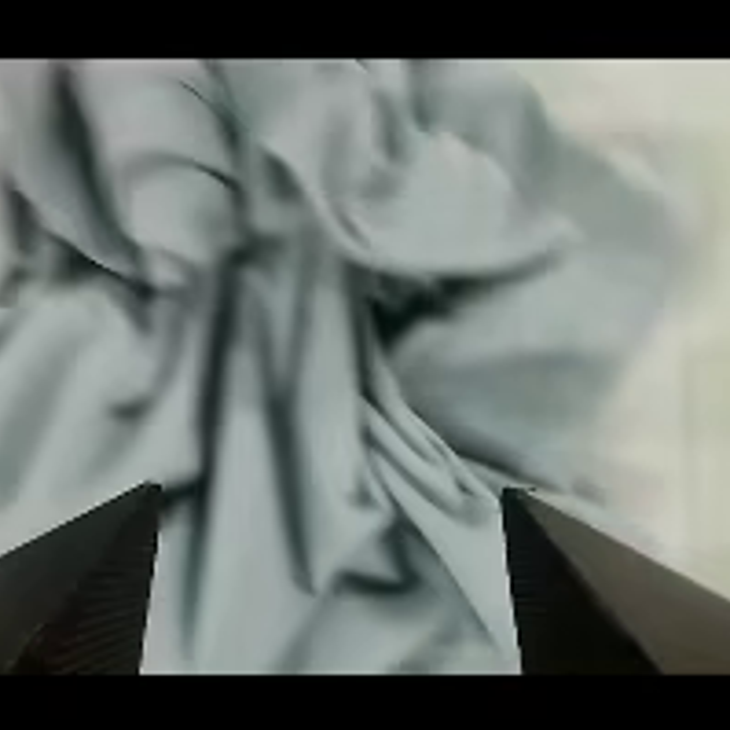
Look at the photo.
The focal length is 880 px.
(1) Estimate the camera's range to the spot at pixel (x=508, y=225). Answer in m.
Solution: Looks like 0.340 meters.
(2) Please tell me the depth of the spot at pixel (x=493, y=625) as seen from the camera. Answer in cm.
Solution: It's roughly 33.6 centimeters from the lens.
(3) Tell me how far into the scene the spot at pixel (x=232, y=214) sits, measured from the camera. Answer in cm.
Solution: I'd say 32.7 centimeters.
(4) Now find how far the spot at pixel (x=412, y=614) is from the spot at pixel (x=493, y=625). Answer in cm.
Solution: roughly 3.1 centimeters
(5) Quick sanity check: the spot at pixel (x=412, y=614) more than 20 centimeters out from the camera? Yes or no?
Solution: Yes.
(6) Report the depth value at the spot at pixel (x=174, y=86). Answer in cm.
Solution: 32.6 centimeters from the camera.
